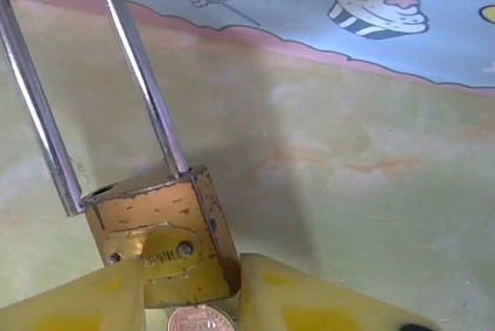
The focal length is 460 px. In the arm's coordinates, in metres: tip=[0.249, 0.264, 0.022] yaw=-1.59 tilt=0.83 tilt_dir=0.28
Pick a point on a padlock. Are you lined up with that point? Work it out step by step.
Padlock: at (162, 221)
Where the gripper would land if lowered vertically: (191, 280)
Error right in the image ≈ -0.002 m
Error up in the image ≈ 0.012 m
Image right, in the arm's axes = (cos(yaw), sin(yaw)) = (cos(-1.59), sin(-1.59)) = (-0.019, -1.000)
Image up, in the arm's axes = (-sin(yaw), cos(yaw)) = (1.000, -0.019)
Move = error right × image right + error up × image up = -0.002 × (-0.019, -1.000) + 0.012 × (1.000, -0.019) = (0.012, 0.002) m
Goal = tip + move = (0.249, 0.264) + (0.012, 0.002) = (0.261, 0.266) m
Distance to move = √(0.012² + 0.002²) = 0.012 m
Lined up (within 0.02 m)? 0.012 < 0.02, so yes
